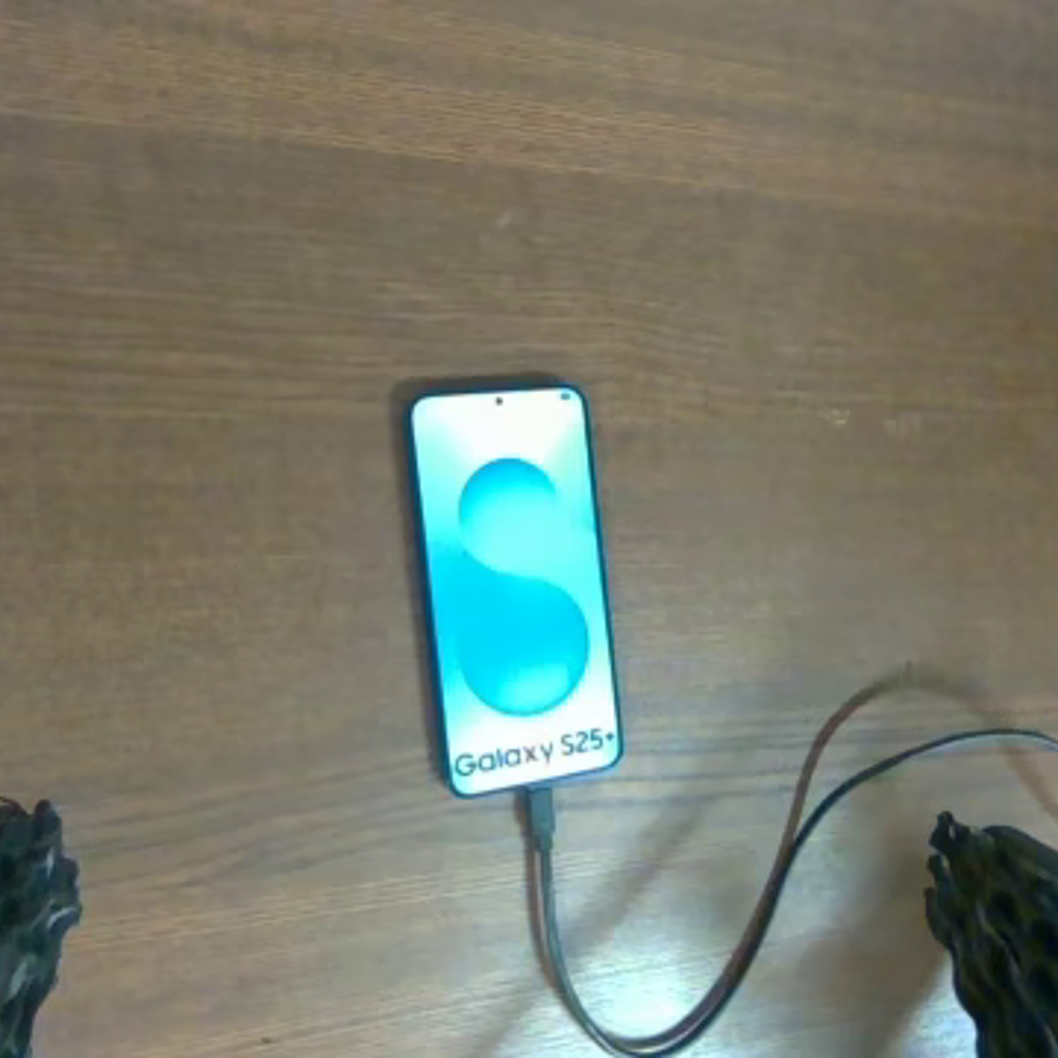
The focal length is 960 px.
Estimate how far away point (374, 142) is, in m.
0.376
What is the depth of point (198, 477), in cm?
34.9
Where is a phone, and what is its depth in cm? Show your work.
Pixel: (498, 439)
Edges: (494, 390), (536, 781)
Size in the image = sqrt((536 - 494)^2 + (781 - 390)^2) = 393 px
Physical size: about 15.7 cm
Distance = focal length * physical size / size in the image = 960 * 15.7 / 393 = 38.4 cm
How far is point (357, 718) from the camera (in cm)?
36.6
